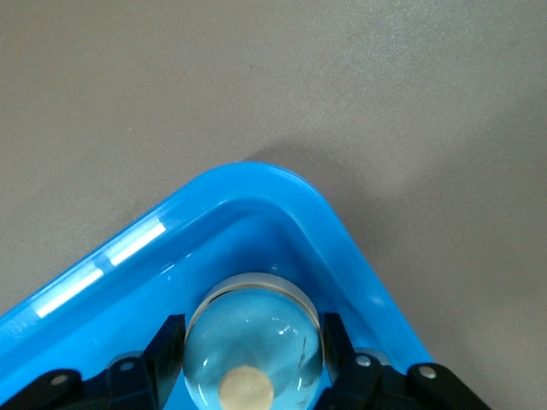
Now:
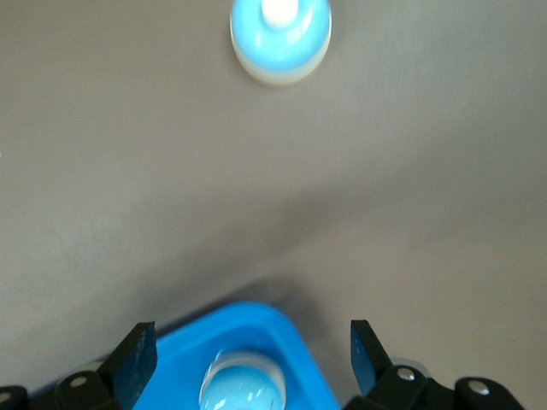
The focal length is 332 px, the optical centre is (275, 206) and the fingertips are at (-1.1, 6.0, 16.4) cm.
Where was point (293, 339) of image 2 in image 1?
[331, 226]
